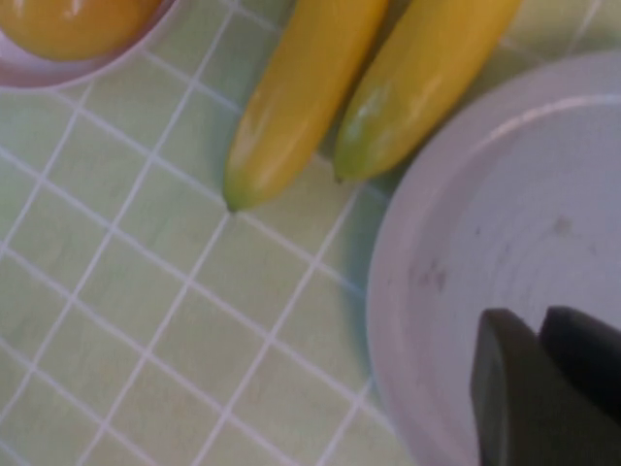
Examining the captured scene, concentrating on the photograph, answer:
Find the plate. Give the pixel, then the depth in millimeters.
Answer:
(504,213), 258 millimeters

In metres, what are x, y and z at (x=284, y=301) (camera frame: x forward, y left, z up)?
(0.282, 0.011, -0.027)

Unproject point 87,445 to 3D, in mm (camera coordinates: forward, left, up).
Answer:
(304, 113, -102)

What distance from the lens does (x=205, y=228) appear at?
294mm

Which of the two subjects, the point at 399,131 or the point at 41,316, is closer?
the point at 399,131

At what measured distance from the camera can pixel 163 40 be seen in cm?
30.1

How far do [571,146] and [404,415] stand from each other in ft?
0.451

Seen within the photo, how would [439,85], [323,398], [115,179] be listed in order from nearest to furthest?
[439,85], [323,398], [115,179]

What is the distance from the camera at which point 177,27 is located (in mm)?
300

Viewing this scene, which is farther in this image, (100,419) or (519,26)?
(100,419)

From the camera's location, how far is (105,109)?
30.9 centimetres

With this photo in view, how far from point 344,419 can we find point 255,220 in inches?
4.06

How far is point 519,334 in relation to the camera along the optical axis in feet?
0.336

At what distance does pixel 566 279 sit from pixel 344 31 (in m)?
0.140

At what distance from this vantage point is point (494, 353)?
0.105 meters

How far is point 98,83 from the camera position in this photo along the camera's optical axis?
308 mm

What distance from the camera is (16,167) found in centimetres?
32.2

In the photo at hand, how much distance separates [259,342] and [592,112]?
0.592ft
